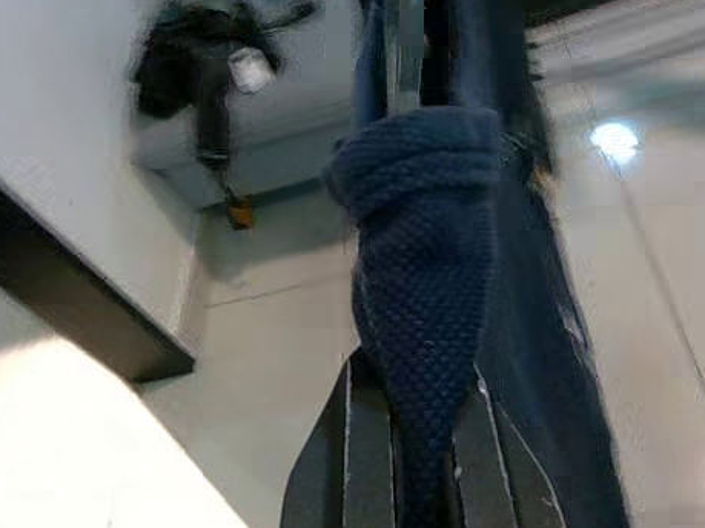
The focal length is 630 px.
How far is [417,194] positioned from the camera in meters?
0.08

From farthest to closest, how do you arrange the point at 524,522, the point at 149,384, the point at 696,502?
the point at 149,384
the point at 696,502
the point at 524,522

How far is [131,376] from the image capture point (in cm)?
118.3

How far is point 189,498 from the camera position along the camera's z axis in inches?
41.21

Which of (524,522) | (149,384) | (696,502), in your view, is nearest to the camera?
(524,522)

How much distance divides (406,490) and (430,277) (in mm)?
27

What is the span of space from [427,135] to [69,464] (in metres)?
1.25

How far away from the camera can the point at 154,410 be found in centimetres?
117.3

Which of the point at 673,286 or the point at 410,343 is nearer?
the point at 410,343

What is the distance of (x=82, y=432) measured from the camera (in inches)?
46.19

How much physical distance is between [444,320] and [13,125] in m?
1.02

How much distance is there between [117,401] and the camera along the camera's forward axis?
1195 mm

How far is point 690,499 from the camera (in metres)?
0.83

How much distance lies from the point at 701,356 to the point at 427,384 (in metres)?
1.02

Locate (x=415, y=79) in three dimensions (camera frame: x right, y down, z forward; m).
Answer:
(0.010, -0.030, 0.101)

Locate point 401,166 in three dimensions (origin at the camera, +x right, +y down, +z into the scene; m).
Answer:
(0.007, -0.013, 0.084)

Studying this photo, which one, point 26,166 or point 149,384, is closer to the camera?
point 26,166

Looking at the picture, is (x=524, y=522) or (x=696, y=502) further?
(x=696, y=502)

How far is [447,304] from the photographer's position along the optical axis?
0.08m

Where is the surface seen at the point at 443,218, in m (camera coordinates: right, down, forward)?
(0.012, -0.006, 0.082)

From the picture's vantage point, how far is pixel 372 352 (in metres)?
0.08

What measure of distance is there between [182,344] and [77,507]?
0.33m

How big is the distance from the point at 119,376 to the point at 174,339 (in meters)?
0.15
